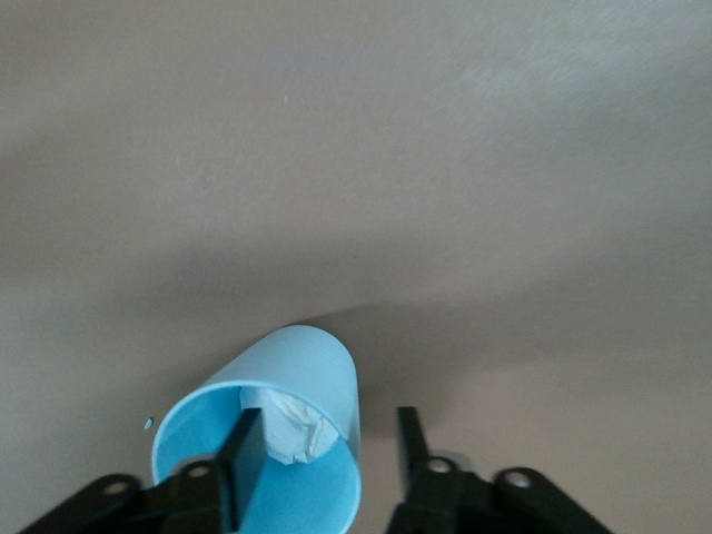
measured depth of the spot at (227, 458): 122 millimetres
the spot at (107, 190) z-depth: 220 millimetres
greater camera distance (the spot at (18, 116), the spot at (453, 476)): the spot at (18, 116)
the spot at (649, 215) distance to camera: 199 millimetres
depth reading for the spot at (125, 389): 247 millimetres
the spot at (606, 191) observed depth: 199 millimetres
